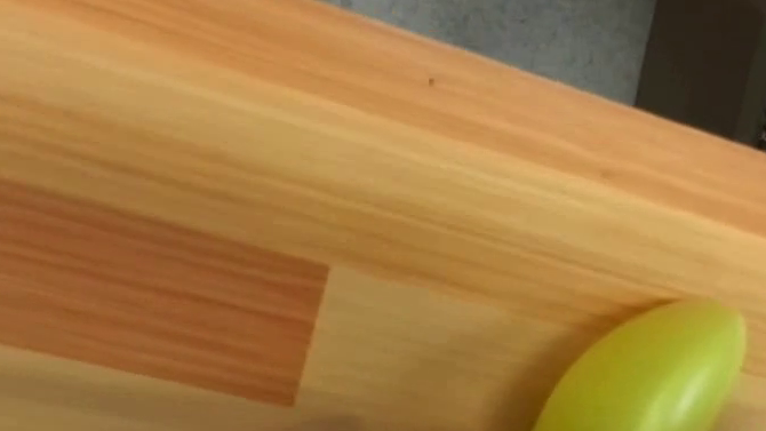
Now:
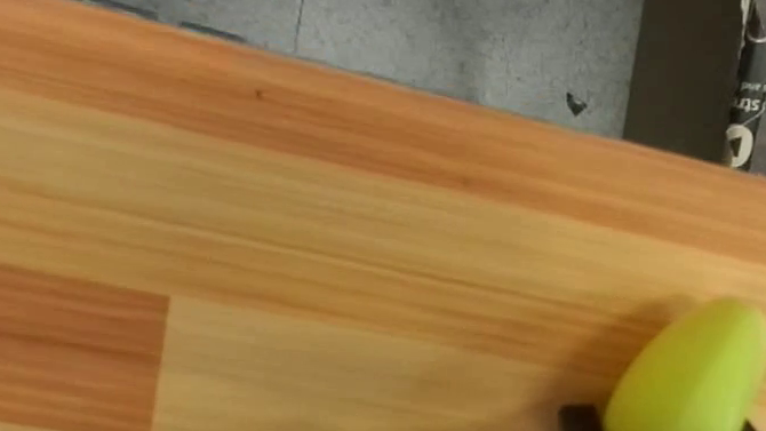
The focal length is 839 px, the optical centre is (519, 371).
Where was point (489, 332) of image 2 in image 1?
[612, 315]
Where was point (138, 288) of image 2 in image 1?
[301, 257]
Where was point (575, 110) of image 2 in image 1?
hidden
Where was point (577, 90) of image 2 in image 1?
hidden
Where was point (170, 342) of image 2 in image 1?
[324, 309]
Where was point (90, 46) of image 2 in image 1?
[287, 28]
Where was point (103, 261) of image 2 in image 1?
[272, 229]
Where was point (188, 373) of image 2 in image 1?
[336, 339]
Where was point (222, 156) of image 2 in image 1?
[392, 137]
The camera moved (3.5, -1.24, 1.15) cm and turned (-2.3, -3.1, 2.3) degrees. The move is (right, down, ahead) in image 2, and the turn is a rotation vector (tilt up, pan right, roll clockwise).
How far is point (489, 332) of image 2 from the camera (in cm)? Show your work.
Match in image 1: (612, 315)
Lens distortion: small
Without the rotation = (612, 315) rotated by (2.3, 3.1, -2.3) degrees = (656, 276)
Shift in x = 656 - 489 = 167 px
Pixels from centre = 656 - 519 = 137 px
Depth = (focal length * move right - pixels from centre * move ahead) / shift = (839 * 3.5 - 137 * 1.15) / 167 = (2936.5 - 157.55) / 167 = 2778.95 / 167 = 16.6 cm
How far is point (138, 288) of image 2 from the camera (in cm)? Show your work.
Match in image 1: (301, 257)
Lens distortion: small
Without the rotation = (301, 257) rotated by (2.3, 3.1, -2.3) degrees = (343, 232)
Shift in x = 343 - 138 = 205 px
Pixels from centre = 343 - 519 = -176 px
Depth = (focal length * move right - pixels from centre * move ahead) / shift = (839 * 3.5 - (-176) * 1.15) / 205 = (2936.5 - (-202.4)) / 205 = 3138.9 / 205 = 15.3 cm
